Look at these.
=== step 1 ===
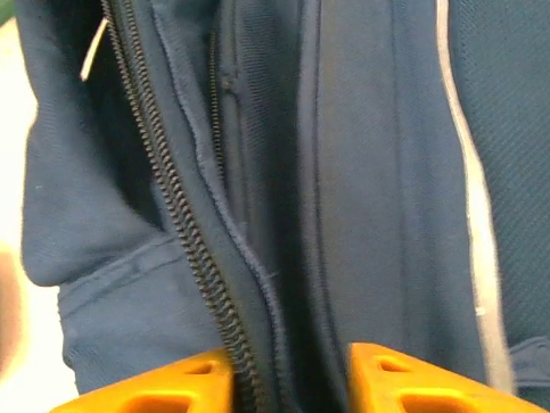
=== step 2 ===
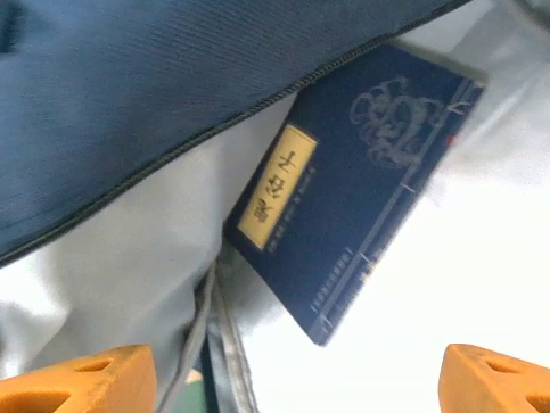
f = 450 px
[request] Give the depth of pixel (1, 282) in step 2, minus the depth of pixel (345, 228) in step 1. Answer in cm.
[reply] 3.7 centimetres
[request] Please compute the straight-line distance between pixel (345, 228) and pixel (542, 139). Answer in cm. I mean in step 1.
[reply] 8.8 centimetres
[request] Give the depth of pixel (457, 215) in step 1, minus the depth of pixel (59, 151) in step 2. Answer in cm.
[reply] 2.5 centimetres
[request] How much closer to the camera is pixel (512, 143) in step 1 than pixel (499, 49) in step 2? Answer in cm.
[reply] 6.4 centimetres
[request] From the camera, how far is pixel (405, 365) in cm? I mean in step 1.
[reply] 8.0 centimetres
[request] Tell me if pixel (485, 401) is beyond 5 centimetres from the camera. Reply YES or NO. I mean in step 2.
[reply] YES
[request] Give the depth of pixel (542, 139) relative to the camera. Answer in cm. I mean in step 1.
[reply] 16.5 centimetres
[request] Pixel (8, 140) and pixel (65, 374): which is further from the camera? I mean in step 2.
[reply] pixel (8, 140)
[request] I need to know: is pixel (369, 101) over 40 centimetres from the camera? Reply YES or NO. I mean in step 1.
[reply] NO
